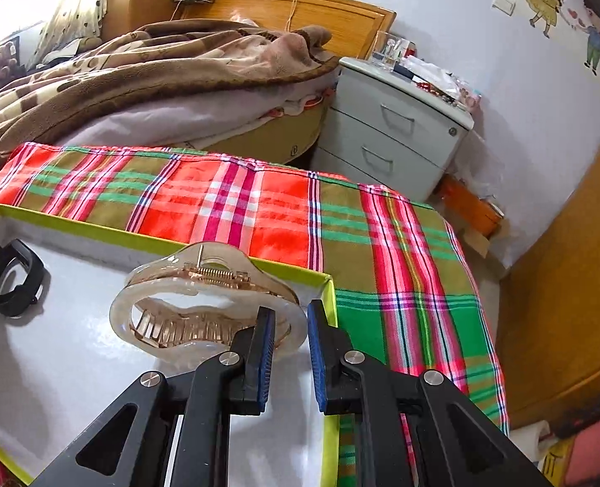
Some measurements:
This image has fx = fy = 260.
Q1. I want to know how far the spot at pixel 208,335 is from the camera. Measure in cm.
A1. Around 10.1 cm.

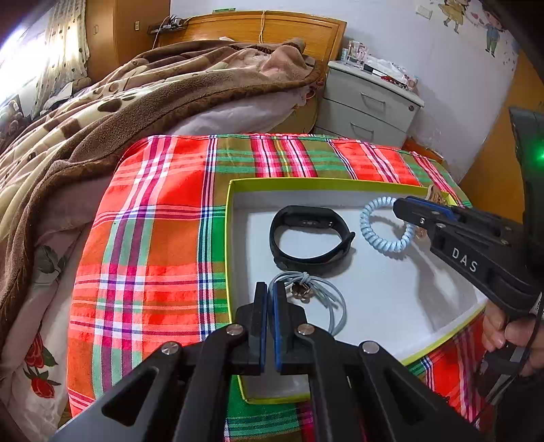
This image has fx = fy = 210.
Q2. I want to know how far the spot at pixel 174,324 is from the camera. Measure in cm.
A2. Around 11.7 cm.

